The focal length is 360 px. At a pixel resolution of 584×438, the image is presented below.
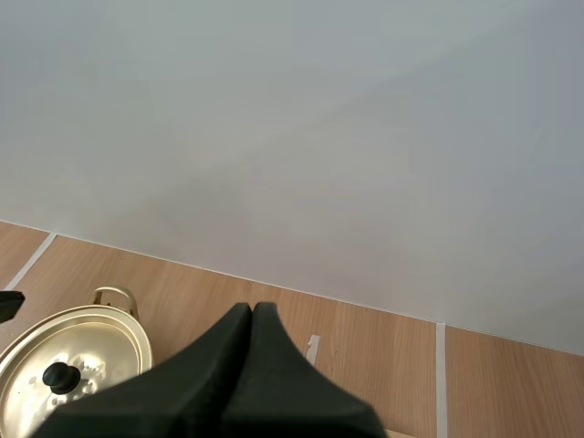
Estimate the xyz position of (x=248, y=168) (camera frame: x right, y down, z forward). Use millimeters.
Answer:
(-45, -54, 350)

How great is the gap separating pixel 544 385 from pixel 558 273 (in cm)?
17.6

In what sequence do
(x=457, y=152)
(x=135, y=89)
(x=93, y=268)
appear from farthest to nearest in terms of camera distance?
(x=93, y=268) > (x=135, y=89) > (x=457, y=152)

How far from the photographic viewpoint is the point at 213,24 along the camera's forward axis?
24.9 centimetres

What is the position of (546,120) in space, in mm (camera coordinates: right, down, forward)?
(174, -70, 242)

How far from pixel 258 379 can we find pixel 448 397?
448 millimetres

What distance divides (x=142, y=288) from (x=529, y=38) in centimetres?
52.1

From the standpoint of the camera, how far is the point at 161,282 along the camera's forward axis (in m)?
0.526

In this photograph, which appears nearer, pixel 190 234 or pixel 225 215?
pixel 225 215

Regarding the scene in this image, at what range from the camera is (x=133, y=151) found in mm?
374

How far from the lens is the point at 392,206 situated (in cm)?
34.1

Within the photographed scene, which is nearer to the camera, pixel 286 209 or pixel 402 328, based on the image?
pixel 286 209

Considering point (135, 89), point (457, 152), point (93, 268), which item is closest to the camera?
point (457, 152)

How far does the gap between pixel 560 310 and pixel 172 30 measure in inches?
19.10

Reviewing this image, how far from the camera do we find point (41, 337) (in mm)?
396

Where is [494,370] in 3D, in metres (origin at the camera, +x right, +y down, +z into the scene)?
(0.255, 0.188, 0.447)

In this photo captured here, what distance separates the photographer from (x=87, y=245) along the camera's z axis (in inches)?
22.31

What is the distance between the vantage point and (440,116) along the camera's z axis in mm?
260

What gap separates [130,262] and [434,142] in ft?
1.548

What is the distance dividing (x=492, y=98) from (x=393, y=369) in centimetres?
34.2

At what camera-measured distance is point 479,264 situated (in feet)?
1.227

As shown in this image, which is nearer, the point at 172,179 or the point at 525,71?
the point at 525,71

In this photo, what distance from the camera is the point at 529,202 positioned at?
29.7cm
